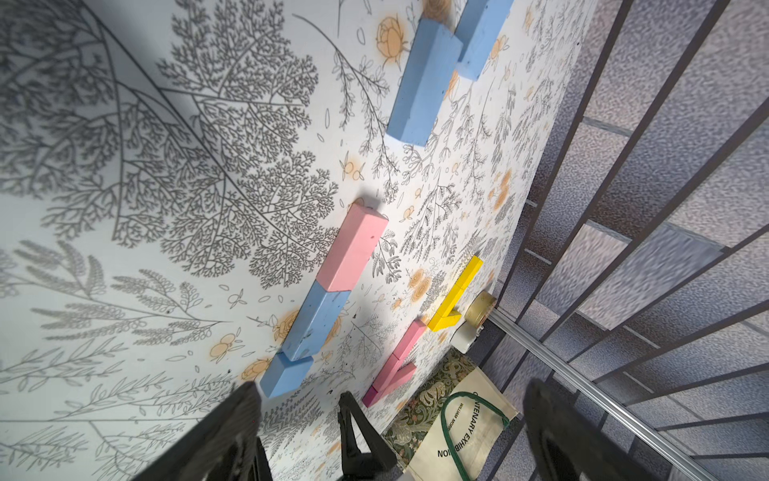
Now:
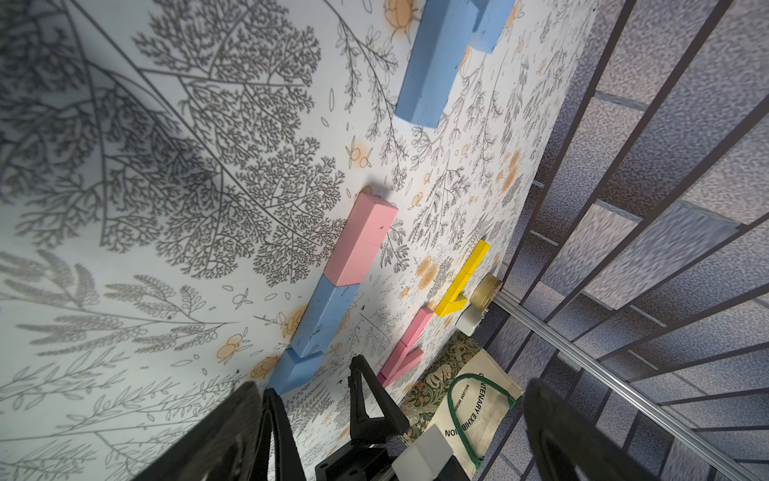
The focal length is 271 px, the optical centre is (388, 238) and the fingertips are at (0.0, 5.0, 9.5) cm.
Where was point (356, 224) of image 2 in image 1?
[348, 233]
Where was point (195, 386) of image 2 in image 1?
[187, 383]
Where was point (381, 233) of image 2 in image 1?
[372, 243]
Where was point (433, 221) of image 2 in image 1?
[425, 234]
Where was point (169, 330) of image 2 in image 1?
[167, 324]
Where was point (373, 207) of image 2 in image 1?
[364, 217]
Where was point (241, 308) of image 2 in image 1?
[235, 308]
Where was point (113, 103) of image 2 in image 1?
[135, 116]
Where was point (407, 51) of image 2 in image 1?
[397, 78]
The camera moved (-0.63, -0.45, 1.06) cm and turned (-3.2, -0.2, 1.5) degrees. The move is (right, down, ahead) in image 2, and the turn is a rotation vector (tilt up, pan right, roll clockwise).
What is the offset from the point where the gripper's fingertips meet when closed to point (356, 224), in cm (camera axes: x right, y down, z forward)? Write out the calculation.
Same point in image 1: (348, 233)
Lens distortion: small
Without the rotation = (348, 233) rotated by (3.2, 0.2, -1.5) degrees = (349, 219)
Disparity in x = 349 - 356 = -7 px, too small to triangulate
Estimated depth ~ 17.2 cm
Right of the camera = (x - centre x) * depth / focal length = (356 - 388) * 17.2 / 271 = -2.0 cm
Down from the camera = (y - centre y) * depth / focal length = (224 - 238) * 17.2 / 271 = -0.9 cm
Offset = (right, down, depth) - fingertips = (-2.0, -0.9, 17.2) - (0.0, 5.0, 9.5) = (-2.0, -5.9, 7.7) cm
Between the fingers? no
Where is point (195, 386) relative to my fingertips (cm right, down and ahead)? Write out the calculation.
Same point in image 1: (187, 383)
Lens distortion: small
Without the rotation = (187, 383) rotated by (3.2, 0.2, -1.5) degrees = (198, 369)
Disparity in y = 369 - 386 = -17 px
Pixels from centre = 369 - 238 = 131 px
Depth = (focal length * move down - pixels from centre * move ahead) / disparity = (271 * (-0.45) - 131 * 1.06) / (-17) = (-121.95 - 138.86) / (-17) = -260.81 / (-17) = 15.3 cm
Right of the camera ~ -10.9 cm
Down from the camera ~ 7.8 cm
Offset = (right, down, depth) - fingertips = (-10.9, 7.8, 15.3) - (0.0, 5.0, 9.5) = (-10.9, 2.8, 5.8) cm
Between the fingers? no
